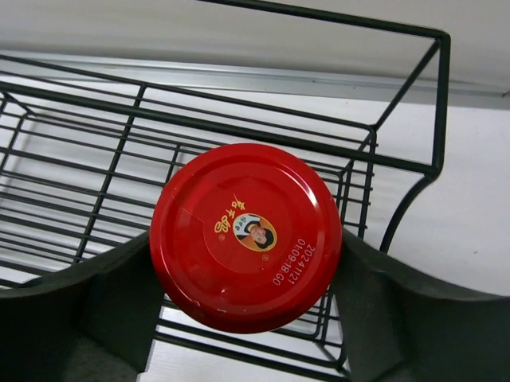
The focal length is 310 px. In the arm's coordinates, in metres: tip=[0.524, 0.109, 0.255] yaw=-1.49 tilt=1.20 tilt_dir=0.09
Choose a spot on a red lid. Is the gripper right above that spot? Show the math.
Red lid: pixel (247, 231)
Going straight down, the gripper lands at: (249, 228)
Offset right in the picture: about 0.003 m
Offset up in the picture: about -0.009 m
Picture right, in the arm's axes = (cos(yaw), sin(yaw)) = (cos(-1.49), sin(-1.49)) = (0.081, -0.997)
Picture up, in the arm's axes = (-sin(yaw), cos(yaw)) = (0.997, 0.081)
Move = offset right * picture right + offset up * picture up = 0.003 * (0.081, -0.997) + (-0.009) * (0.997, 0.081) = (-0.009, -0.004) m
Goal = tip + move = (0.524, 0.109) + (-0.009, -0.004) = (0.515, 0.105) m
Length of the move = sqrt((-0.009)^2 + (-0.004)^2) = 0.010 m
Lined up (within 0.02 m)? 0.010 < 0.02, so yes
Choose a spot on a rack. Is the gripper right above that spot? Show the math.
Rack: pixel (98, 141)
Going straight down, the gripper lands at: (249, 228)
Offset right in the picture: about -0.222 m
Offset up in the picture: about 0.161 m
Picture right, in the arm's axes = (cos(yaw), sin(yaw)) = (cos(-1.49), sin(-1.49)) = (0.081, -0.997)
Picture up, in the arm's axes = (-sin(yaw), cos(yaw)) = (0.997, 0.081)
Move = offset right * picture right + offset up * picture up = -0.222 * (0.081, -0.997) + 0.161 * (0.997, 0.081) = (0.143, 0.234) m
Goal = tip + move = (0.524, 0.109) + (0.143, 0.234) = (0.667, 0.343) m
Length of the move = sqrt(0.143^2 + 0.234^2) = 0.274 m
Lined up (within 0.02 m)? 0.274 >= 0.02, so no
